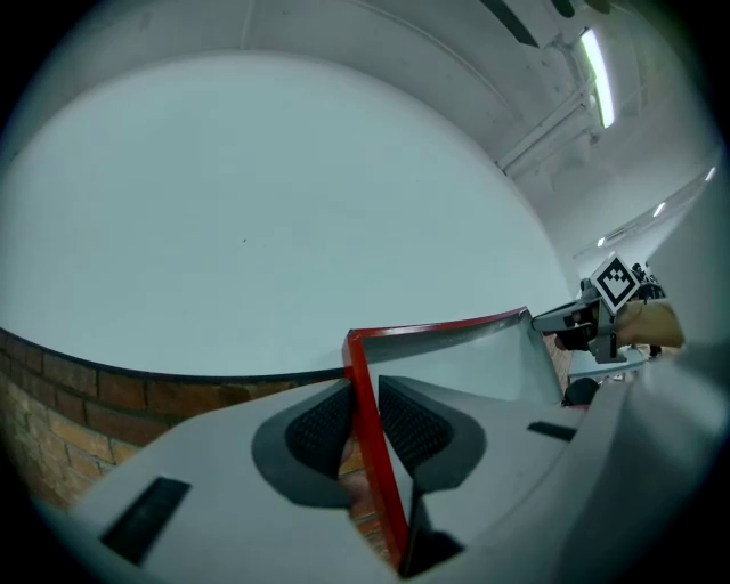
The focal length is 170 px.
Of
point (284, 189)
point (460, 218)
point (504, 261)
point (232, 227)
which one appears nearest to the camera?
point (232, 227)

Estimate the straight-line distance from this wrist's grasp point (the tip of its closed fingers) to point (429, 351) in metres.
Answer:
0.074

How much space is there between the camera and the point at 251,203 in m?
0.136

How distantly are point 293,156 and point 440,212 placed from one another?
0.807 feet

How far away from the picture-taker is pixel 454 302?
0.212m

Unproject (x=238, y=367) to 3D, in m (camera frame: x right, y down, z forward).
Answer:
(-0.088, 0.053, 0.099)

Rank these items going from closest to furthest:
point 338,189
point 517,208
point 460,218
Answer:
1. point 338,189
2. point 460,218
3. point 517,208

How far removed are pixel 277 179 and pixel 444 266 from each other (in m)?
0.233

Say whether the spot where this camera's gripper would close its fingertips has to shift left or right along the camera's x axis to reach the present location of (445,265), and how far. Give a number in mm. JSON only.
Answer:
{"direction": "right", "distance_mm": 104}

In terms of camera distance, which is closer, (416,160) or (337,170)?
(337,170)

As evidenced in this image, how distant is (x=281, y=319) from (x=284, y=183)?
0.479ft

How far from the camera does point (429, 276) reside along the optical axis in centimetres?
20.5

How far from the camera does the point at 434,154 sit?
15.40 inches

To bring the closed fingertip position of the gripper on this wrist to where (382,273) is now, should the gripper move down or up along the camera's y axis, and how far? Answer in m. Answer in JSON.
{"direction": "up", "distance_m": 0.073}

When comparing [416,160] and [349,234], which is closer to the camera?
[349,234]

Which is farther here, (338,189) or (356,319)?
(338,189)

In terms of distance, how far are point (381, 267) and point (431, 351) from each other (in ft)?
0.328

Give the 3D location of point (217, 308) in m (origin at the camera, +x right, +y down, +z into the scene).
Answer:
(-0.108, 0.012, 0.102)

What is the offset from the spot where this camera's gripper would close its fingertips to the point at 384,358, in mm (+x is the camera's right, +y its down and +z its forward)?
(9, 5, 35)

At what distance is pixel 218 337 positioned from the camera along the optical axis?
0.098 m

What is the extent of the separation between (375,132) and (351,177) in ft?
0.695

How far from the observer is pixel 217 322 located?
3.93 inches

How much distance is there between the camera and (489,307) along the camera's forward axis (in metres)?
0.252

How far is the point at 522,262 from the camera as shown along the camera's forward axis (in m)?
0.411

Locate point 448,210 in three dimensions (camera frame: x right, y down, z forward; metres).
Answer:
(0.159, -0.157, 0.293)

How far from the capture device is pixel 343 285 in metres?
0.152

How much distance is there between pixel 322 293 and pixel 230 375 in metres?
0.093
